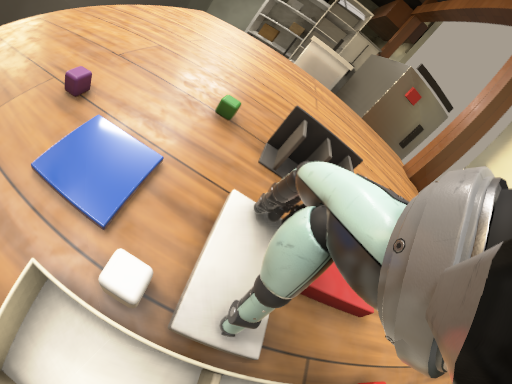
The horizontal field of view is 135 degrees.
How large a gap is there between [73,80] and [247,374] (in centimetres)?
35.1

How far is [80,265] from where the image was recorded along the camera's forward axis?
115 mm

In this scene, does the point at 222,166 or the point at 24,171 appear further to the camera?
the point at 222,166

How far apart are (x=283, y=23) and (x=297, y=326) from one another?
535.5cm

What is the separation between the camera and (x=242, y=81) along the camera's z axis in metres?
0.476

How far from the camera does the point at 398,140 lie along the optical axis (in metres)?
1.447

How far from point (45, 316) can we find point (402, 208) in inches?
7.93

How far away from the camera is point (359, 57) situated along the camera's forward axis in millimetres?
2432

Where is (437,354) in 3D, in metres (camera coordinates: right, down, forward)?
(0.041, 0.037, 0.027)

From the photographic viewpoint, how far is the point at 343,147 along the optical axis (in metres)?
0.313

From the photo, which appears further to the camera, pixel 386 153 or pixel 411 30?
pixel 411 30

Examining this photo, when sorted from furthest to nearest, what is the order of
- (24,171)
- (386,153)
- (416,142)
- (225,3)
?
(225,3)
(416,142)
(386,153)
(24,171)

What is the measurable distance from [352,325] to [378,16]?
14.001 feet

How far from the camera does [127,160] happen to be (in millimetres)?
181

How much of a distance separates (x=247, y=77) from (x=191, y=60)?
160mm

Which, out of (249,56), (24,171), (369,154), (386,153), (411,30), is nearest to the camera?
(24,171)

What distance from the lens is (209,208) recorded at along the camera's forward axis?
0.702 ft

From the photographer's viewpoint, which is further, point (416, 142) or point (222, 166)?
point (416, 142)

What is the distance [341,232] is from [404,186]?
1.018 metres

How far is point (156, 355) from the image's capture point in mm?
106

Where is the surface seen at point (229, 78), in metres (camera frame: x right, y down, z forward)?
(-0.060, -0.259, 0.447)

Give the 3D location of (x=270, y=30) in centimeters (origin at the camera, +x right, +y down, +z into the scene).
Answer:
(30.7, -341.8, 371.4)

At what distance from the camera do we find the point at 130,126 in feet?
0.708
